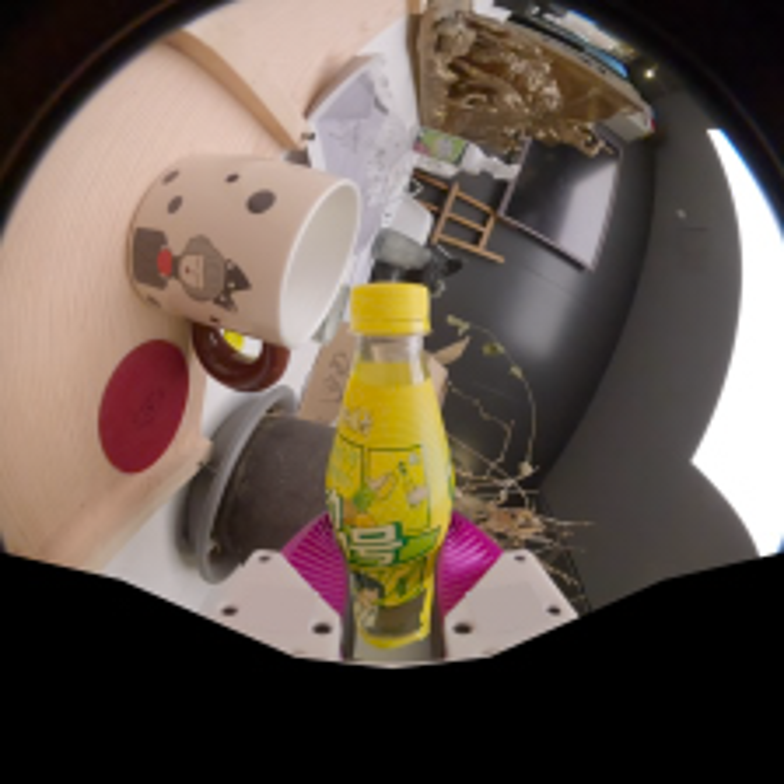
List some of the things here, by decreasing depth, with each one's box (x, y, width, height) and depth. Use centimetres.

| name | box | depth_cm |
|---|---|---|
| wooden stool | [413, 168, 91, 94] | 188.0 |
| brown cardboard piece | [298, 322, 150, 102] | 60.2 |
| gray plant pot | [182, 385, 154, 199] | 26.8 |

